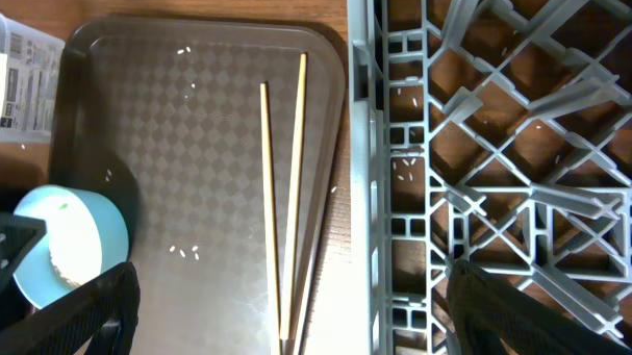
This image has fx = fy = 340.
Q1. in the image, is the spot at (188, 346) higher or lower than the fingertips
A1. Lower

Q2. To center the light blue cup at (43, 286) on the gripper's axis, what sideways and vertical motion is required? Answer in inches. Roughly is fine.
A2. Left 10 inches / down 7 inches

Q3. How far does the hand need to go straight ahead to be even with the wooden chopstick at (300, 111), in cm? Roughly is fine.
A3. 20 centimetres

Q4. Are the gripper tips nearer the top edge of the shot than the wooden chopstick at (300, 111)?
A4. No

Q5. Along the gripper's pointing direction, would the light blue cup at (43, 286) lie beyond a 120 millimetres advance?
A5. Yes

